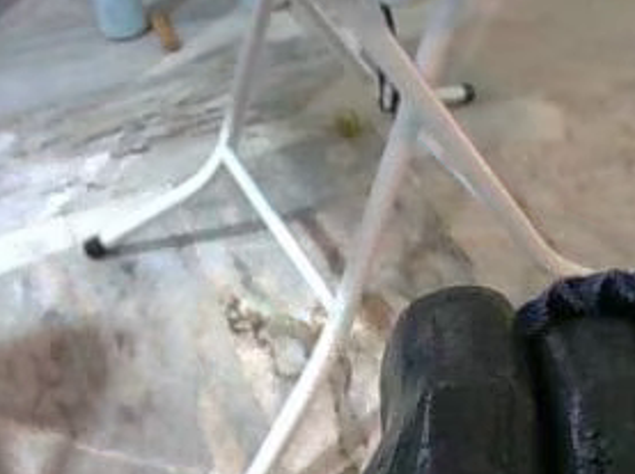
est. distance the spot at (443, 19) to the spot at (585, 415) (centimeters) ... 76.0
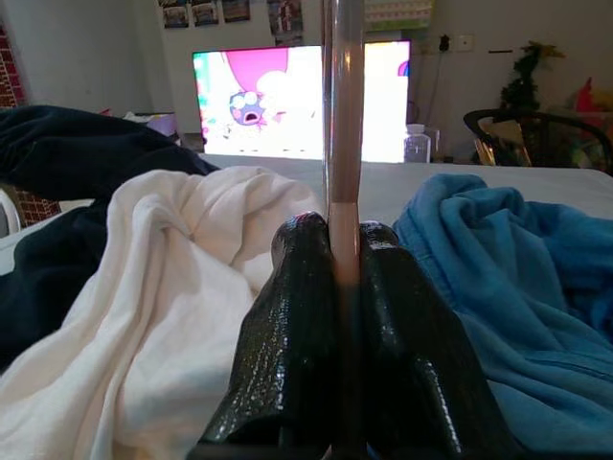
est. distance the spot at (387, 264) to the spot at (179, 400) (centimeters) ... 8.8
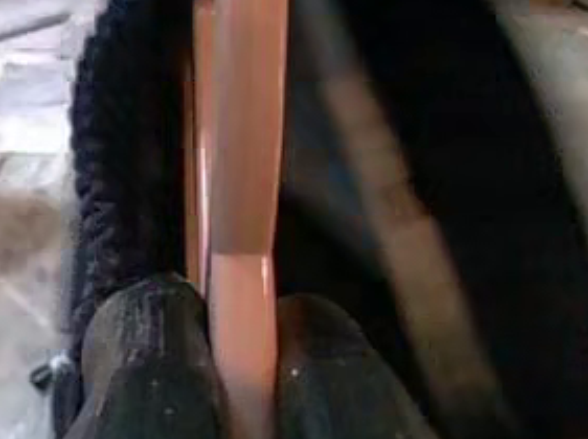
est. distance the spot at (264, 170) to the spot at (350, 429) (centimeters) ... 2.7
